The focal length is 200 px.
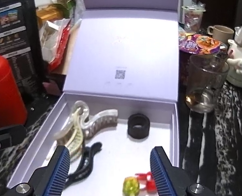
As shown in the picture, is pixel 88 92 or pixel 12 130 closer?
pixel 12 130

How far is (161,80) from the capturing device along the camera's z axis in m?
0.360

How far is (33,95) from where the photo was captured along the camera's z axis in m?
0.447

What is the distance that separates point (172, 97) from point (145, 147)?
10.4cm

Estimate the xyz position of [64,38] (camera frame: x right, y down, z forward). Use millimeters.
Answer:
(-128, -137, 420)

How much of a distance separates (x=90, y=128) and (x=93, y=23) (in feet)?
0.781

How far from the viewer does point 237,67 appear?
0.427 metres

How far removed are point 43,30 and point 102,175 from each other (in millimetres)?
369

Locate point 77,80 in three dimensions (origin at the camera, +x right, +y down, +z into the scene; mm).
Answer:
(-87, -35, 382)

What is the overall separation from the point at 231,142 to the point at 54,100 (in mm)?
405

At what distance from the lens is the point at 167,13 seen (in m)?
0.407

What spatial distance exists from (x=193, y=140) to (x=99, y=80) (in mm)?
215

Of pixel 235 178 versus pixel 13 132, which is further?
pixel 235 178

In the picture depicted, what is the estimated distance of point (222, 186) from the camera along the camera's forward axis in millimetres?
265

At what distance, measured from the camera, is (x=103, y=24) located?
0.417 meters

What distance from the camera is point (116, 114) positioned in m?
0.362

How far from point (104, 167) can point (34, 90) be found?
263 mm

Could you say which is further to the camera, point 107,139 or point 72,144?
point 107,139

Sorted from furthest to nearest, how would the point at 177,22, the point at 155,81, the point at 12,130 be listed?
the point at 177,22, the point at 155,81, the point at 12,130

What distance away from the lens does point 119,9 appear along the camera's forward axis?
42.6 centimetres

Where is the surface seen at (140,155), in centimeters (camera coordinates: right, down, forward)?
(3.4, 9.9, 32.3)

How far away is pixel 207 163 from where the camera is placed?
0.998 ft

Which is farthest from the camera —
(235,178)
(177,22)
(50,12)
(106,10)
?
(50,12)
